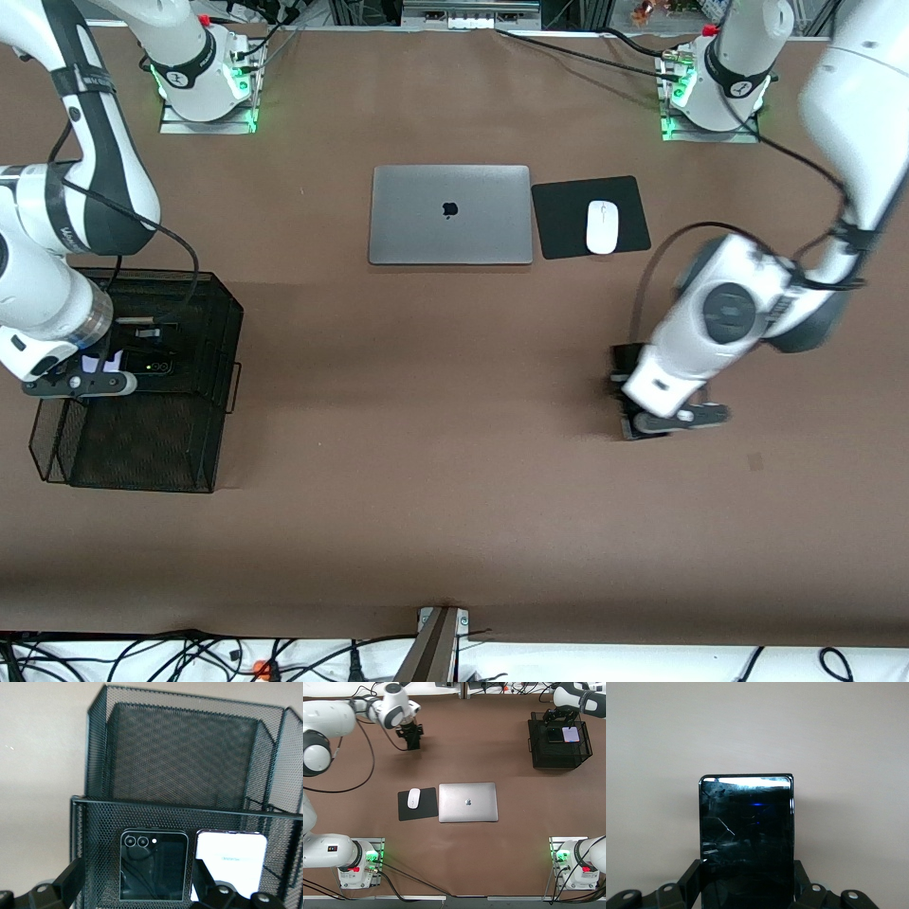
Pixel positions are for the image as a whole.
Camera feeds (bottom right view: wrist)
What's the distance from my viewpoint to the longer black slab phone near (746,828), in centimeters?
13.0 cm.
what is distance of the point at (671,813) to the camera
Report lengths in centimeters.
20.9 cm.
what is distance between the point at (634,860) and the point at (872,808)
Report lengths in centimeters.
28.5 cm.
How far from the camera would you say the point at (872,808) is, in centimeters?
21.0 cm.
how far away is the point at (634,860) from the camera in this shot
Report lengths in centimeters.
21.5 cm.
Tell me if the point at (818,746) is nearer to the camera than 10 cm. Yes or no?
No.
